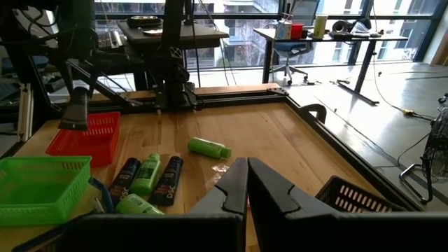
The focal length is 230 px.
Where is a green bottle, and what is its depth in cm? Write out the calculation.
Pixel: (211, 149)
Endpoints: (188, 143), (231, 154)
Size in pixels = sqrt((231 - 188)**2 + (154 - 143)**2) = 44 px
Physical size ~ 10.2 cm
Distance from the camera = focal length * physical size / size in pixels = 230 * 10.2 / 44 = 53.3 cm
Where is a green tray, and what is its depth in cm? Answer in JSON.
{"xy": [44, 181], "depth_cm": 41.8}
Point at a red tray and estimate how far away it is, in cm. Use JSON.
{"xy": [92, 140], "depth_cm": 55.2}
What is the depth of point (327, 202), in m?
0.377
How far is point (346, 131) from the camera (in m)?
2.276
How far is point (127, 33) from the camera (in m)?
1.073
